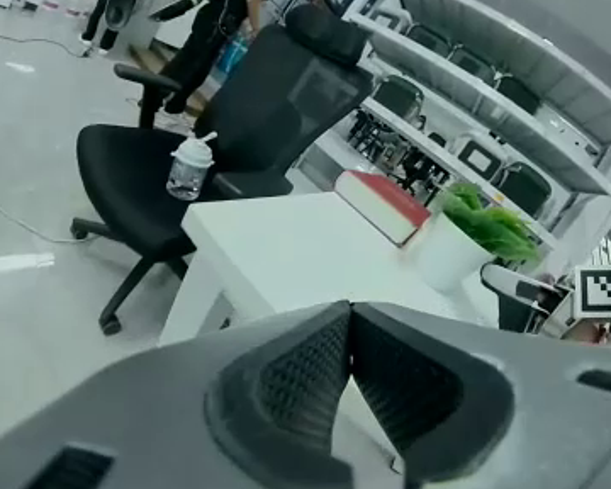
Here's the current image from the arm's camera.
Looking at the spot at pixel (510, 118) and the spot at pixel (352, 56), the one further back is the spot at pixel (510, 118).
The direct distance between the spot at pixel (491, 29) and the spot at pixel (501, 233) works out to 153cm.
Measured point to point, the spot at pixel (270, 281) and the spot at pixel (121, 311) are 85cm apart.
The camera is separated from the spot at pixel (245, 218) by 26cm.
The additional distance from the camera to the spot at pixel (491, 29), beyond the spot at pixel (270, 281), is 66cm.
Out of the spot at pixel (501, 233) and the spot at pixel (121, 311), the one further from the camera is the spot at pixel (121, 311).
